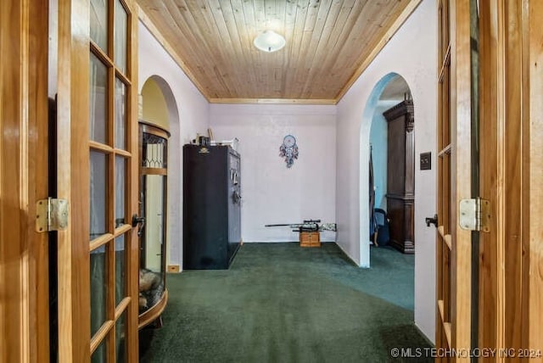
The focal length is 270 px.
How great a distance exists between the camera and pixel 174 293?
8.92ft

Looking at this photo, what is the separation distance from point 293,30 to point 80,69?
86.0 inches

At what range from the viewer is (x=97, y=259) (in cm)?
110

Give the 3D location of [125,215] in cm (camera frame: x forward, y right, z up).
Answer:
(132, -70, -16)

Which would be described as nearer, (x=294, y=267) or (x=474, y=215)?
(x=474, y=215)

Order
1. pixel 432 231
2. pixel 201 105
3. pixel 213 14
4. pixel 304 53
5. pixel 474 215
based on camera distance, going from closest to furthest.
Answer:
pixel 474 215 < pixel 432 231 < pixel 213 14 < pixel 304 53 < pixel 201 105

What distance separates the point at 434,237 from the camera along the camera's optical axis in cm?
185

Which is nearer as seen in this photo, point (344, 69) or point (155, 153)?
point (155, 153)

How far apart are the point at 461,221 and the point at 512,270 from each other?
7.0 inches

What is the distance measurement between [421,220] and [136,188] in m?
1.93

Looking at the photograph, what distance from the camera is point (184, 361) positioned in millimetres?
1713

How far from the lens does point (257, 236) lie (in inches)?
194

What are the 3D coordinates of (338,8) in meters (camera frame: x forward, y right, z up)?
(2.23, 0.54, 1.41)

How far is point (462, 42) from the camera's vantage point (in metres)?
0.81

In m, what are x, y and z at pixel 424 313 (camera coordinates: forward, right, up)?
(1.96, 1.09, -0.94)

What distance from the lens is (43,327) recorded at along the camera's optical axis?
2.54ft

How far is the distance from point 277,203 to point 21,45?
14.3ft

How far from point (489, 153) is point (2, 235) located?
1240mm

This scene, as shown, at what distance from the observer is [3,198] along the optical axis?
2.25 ft

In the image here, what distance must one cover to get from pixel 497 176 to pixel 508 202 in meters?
0.07

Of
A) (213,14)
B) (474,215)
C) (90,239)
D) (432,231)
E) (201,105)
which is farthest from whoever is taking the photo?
(201,105)

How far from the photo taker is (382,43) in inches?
107

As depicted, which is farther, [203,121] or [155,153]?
[203,121]
